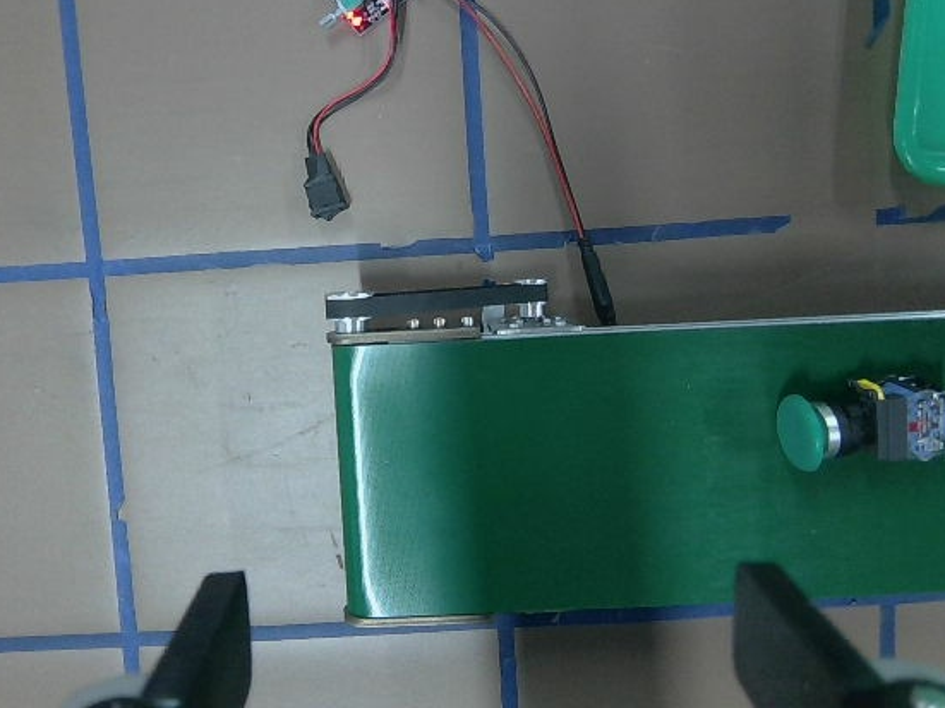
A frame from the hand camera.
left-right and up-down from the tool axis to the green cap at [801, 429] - 17.6cm to the right, 3.5cm down
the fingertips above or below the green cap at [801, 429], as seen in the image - below
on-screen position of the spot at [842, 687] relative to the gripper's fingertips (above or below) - below
